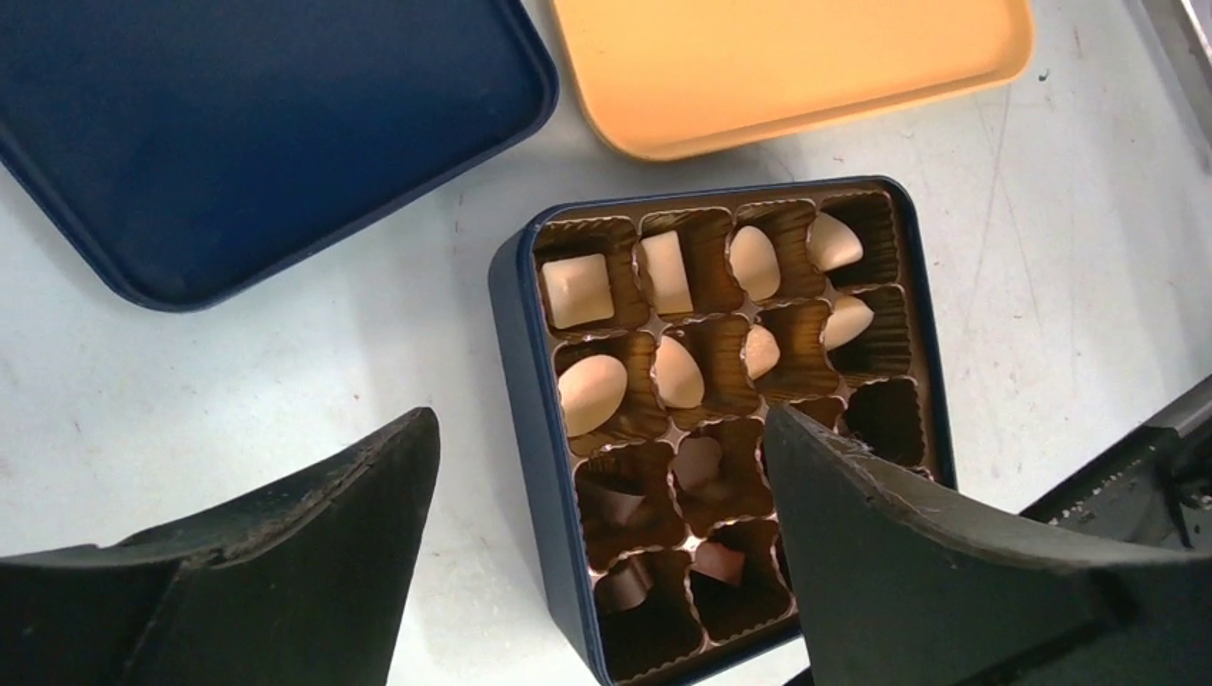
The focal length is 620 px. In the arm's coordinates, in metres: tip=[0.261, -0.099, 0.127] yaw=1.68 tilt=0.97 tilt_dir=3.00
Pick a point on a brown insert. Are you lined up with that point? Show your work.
Brown insert: at (625, 500)
Where the gripper would land if lowered vertically: (523, 402)
Error right in the picture ≈ 0.042 m
Error up in the picture ≈ -0.040 m
Picture right, in the arm's axes = (cos(yaw), sin(yaw)) = (cos(1.68), sin(1.68)) = (-0.109, 0.994)
Picture up, in the arm's axes = (-sin(yaw), cos(yaw)) = (-0.994, -0.109)
Move = error right × picture right + error up × picture up = 0.042 × (-0.109, 0.994) + (-0.040) × (-0.994, -0.109) = (0.035, 0.046) m
Target = tip + move = (0.261, -0.099) + (0.035, 0.046) = (0.296, -0.053) m
Distance to move = √(0.035² + 0.046²) = 0.058 m
Lined up (within 0.02 m)? 0.058 ≥ 0.02, so no
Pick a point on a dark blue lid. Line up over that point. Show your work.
Dark blue lid: at (225, 127)
Where the gripper would land if lowered vertically: (523, 402)
Error right in the picture ≈ -0.107 m
Error up in the picture ≈ 0.101 m
Picture right, in the arm's axes = (cos(yaw), sin(yaw)) = (cos(1.68), sin(1.68)) = (-0.109, 0.994)
Picture up, in the arm's axes = (-sin(yaw), cos(yaw)) = (-0.994, -0.109)
Move = error right × picture right + error up × picture up = -0.107 × (-0.109, 0.994) + 0.101 × (-0.994, -0.109) = (-0.089, -0.117) m
Target = tip + move = (0.261, -0.099) + (-0.089, -0.117) = (0.172, -0.216) m
Distance to move = √((-0.089)² + (-0.117)²) = 0.147 m
Lined up to begin with (within 0.02 m)? 0.147 ≥ 0.02, so no
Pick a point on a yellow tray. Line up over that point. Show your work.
Yellow tray: at (709, 75)
Where the gripper would land if lowered vertically: (523, 402)
Error right in the picture ≈ 0.099 m
Error up in the picture ≈ 0.158 m
Picture right, in the arm's axes = (cos(yaw), sin(yaw)) = (cos(1.68), sin(1.68)) = (-0.109, 0.994)
Picture up, in the arm's axes = (-sin(yaw), cos(yaw)) = (-0.994, -0.109)
Move = error right × picture right + error up × picture up = 0.099 × (-0.109, 0.994) + 0.158 × (-0.994, -0.109) = (-0.168, 0.081) m
Target = tip + move = (0.261, -0.099) + (-0.168, 0.081) = (0.093, -0.018) m
Distance to move = √((-0.168)² + 0.081²) = 0.187 m
Lined up to begin with (within 0.02 m)? 0.187 ≥ 0.02, so no
